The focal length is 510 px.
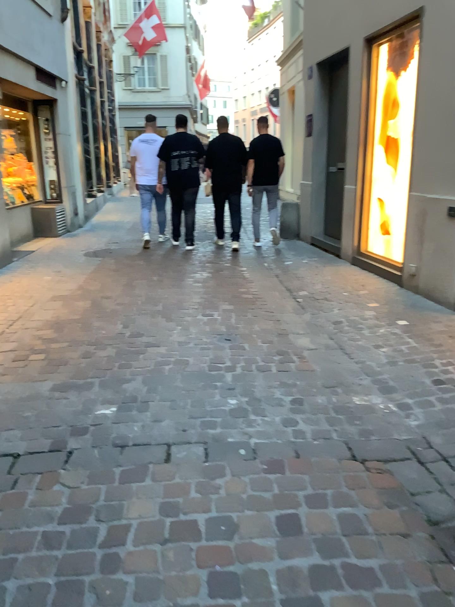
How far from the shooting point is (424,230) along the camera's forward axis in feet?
13.9

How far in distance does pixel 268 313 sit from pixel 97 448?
86.9 inches

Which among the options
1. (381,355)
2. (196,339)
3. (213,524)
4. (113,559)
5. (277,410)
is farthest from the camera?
(196,339)

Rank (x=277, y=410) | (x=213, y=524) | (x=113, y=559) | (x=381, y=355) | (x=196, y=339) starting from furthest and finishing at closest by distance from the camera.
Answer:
(x=196, y=339), (x=381, y=355), (x=277, y=410), (x=213, y=524), (x=113, y=559)

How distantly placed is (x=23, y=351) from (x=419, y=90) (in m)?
3.69

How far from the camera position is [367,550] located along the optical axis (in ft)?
5.38

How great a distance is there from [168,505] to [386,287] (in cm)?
351

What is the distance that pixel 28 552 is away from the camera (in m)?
1.65

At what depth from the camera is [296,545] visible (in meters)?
1.66

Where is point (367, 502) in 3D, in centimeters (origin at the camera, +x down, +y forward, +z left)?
(76, 187, -52)

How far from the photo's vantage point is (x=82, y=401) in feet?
8.88

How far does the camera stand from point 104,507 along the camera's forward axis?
72.9 inches

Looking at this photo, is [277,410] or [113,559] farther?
[277,410]

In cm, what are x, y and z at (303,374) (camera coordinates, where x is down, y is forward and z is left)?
(46, 301, -46)

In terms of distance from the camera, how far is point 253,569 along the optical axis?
1567mm

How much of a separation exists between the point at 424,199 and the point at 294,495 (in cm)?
311

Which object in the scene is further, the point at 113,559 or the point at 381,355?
the point at 381,355

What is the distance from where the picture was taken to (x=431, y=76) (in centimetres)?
404

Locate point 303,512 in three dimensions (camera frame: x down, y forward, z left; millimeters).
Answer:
(770, 1814, -275)

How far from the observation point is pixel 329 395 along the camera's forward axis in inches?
108

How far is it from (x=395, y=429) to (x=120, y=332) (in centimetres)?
213

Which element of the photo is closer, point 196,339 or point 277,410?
point 277,410

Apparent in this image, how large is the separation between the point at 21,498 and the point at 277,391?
1.40 metres
